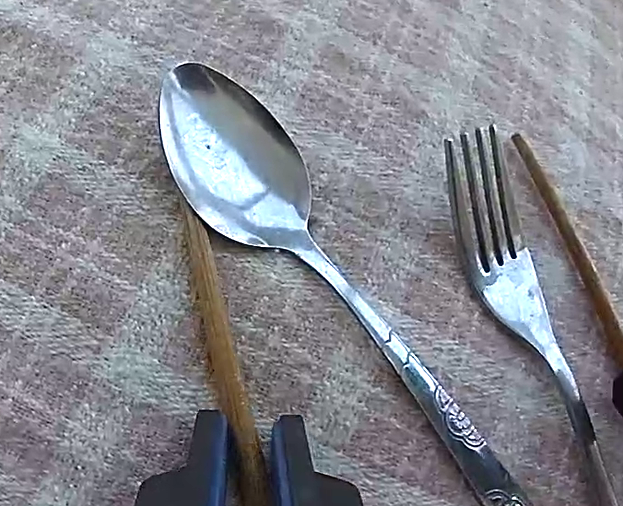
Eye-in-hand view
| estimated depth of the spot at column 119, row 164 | 13.8 cm |
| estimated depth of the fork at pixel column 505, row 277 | 15.5 cm |
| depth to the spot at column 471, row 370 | 14.4 cm |
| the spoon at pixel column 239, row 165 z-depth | 13.9 cm |
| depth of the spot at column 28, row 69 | 14.1 cm |
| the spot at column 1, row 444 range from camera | 10.8 cm |
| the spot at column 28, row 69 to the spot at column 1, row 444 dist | 10.2 cm |
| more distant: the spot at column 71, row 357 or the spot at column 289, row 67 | the spot at column 289, row 67 |
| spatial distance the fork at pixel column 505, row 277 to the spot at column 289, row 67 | 8.7 cm |
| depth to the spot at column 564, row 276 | 16.3 cm |
